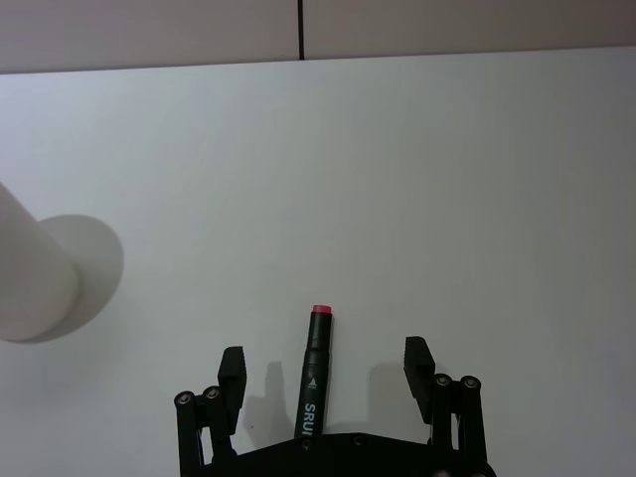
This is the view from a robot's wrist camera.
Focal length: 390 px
From where the picture was taken, point (437, 110) is about 34.5 centimetres away.
From the viewpoint, point (410, 99) is farther than point (264, 244) by approximately 6.7 centimetres.
A straight line from point (437, 110) to point (410, 99) would be 2.6 centimetres long.
Point (243, 217) and point (434, 436) sit about 20.6 centimetres from each other.
